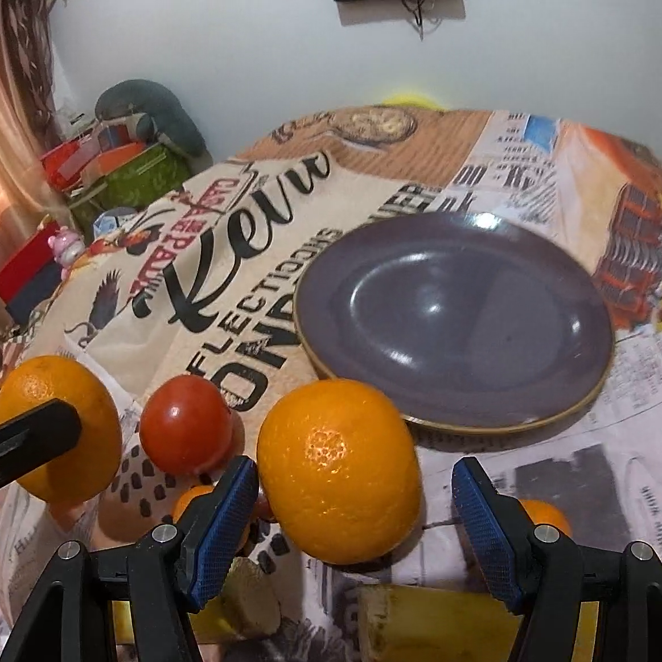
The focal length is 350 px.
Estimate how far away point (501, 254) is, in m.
0.223
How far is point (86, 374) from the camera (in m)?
0.111
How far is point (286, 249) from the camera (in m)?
0.279
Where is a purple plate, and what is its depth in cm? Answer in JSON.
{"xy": [465, 317], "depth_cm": 19.9}
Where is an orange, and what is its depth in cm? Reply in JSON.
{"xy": [339, 473], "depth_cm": 9.7}
